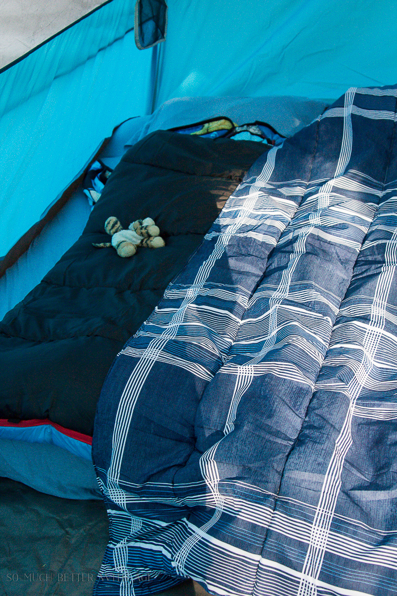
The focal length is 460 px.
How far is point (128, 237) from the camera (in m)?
1.318
